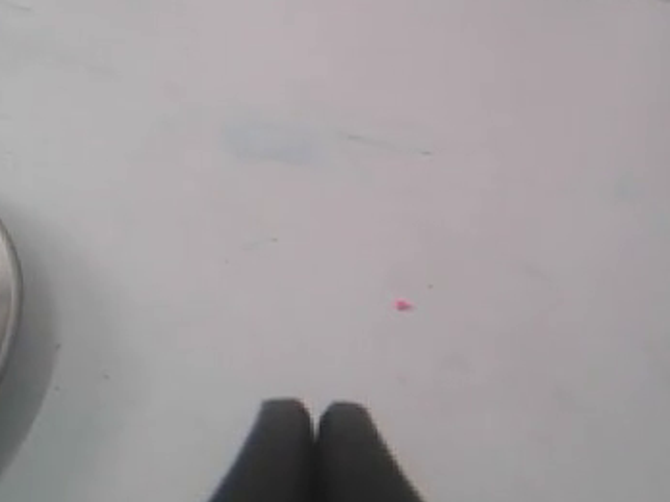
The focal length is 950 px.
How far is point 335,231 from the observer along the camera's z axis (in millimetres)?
419

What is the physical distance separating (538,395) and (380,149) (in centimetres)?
16.8

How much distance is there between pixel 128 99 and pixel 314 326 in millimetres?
181

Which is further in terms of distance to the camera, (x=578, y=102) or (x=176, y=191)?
(x=578, y=102)

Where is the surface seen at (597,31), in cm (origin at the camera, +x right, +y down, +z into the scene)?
(17.2, -14.5, 63.3)

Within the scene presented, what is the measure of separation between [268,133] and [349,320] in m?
0.137

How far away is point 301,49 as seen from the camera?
553 millimetres

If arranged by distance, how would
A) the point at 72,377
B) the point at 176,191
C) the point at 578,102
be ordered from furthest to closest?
the point at 578,102 > the point at 176,191 > the point at 72,377

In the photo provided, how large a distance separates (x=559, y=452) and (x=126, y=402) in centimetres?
14.9

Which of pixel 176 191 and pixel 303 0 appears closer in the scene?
pixel 176 191

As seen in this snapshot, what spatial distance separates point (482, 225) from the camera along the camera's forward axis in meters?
0.440

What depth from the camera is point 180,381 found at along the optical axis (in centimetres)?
33.6

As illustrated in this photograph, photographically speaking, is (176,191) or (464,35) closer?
(176,191)

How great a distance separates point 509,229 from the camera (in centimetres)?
44.0

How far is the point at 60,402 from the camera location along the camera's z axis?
0.318 m

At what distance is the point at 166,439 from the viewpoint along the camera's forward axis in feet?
1.035

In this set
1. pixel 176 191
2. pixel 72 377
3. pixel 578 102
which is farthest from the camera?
pixel 578 102

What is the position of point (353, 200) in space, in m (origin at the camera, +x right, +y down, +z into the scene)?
(0.009, -0.024, 0.440)

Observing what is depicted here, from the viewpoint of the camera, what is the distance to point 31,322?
347 mm

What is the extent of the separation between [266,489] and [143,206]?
333 mm

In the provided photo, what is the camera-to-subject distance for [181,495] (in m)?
0.299

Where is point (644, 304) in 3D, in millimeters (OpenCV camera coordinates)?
(130, 22, 411)

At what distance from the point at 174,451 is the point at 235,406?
29 mm
